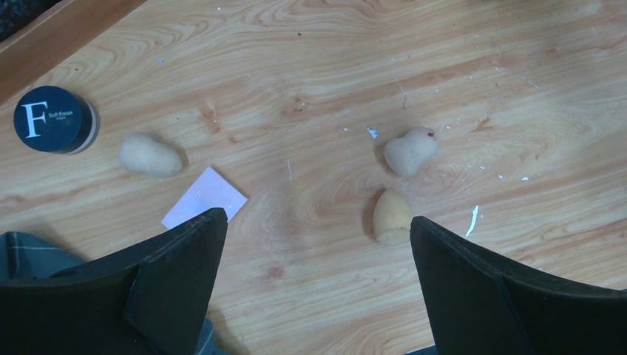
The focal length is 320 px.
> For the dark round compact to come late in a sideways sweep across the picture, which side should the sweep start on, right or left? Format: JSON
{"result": "right"}
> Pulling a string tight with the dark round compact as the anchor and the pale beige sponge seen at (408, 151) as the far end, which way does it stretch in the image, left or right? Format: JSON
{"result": "right"}
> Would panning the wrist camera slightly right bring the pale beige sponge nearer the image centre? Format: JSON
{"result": "yes"}
